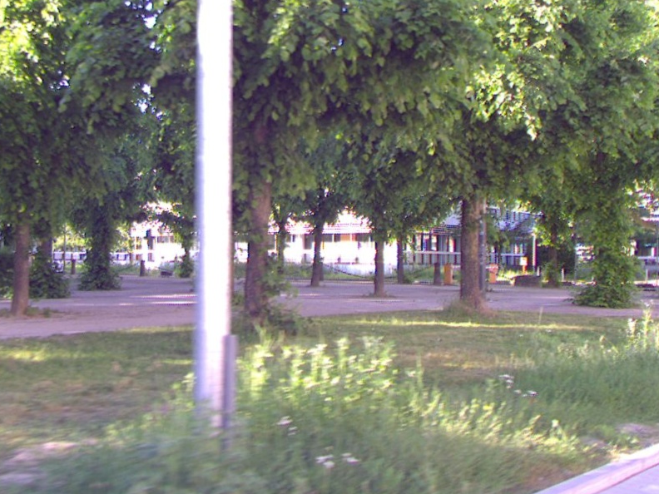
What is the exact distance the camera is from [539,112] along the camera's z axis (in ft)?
51.6

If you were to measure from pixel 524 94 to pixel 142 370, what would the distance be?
9004 millimetres

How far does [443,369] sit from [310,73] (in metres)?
4.22

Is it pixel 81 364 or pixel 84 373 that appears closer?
pixel 84 373

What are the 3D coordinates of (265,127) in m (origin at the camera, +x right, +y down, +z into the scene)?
(-0.99, -1.72, 12.41)

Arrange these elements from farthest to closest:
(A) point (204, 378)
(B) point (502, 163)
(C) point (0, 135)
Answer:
(B) point (502, 163) → (C) point (0, 135) → (A) point (204, 378)

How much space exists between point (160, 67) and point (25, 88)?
6.27m

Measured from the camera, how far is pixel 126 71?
1159 centimetres

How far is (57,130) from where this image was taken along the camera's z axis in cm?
1615

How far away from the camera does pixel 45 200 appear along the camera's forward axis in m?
16.5

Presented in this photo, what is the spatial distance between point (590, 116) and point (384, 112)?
5.39 m

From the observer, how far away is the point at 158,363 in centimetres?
950

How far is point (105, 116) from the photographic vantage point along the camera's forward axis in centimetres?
1706

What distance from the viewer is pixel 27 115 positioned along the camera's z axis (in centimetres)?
1561

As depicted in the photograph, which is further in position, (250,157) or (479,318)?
(479,318)

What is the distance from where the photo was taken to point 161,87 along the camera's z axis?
11.7m

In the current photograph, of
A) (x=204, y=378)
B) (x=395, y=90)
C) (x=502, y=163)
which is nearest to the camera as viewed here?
(x=204, y=378)

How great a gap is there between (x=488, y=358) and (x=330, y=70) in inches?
153

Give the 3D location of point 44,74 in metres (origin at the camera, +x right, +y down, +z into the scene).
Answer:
(-5.59, -3.29, 15.57)

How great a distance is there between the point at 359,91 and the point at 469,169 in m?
6.22

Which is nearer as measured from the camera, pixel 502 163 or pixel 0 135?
pixel 0 135

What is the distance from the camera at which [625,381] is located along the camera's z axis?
7.70 metres

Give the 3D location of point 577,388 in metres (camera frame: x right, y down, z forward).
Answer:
(2.02, 1.14, 7.43)
